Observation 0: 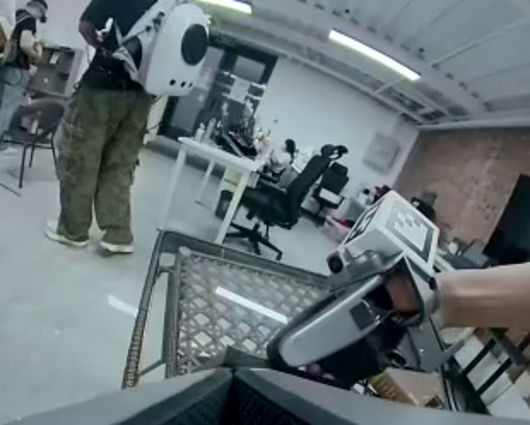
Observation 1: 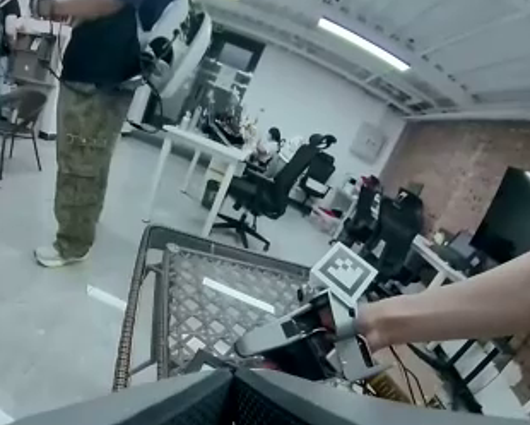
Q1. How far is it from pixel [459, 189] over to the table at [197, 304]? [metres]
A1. About 3.57 m.

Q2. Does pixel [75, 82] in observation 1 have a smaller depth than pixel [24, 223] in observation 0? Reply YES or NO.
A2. YES.

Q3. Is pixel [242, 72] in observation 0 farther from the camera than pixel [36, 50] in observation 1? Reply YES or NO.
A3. YES.

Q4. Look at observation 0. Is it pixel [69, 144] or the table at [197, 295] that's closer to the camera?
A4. The table at [197, 295].

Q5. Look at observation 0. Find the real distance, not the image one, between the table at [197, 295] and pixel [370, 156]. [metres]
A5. About 4.80 m.

